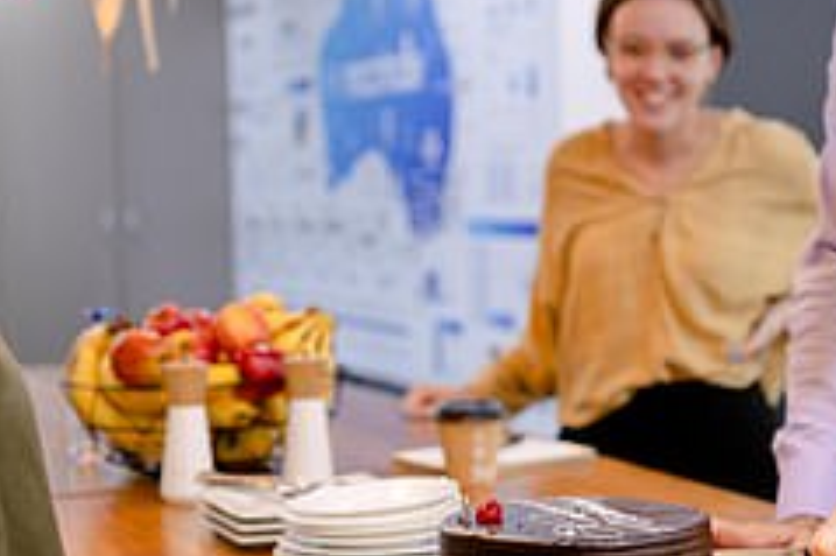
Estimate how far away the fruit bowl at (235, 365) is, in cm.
240.6
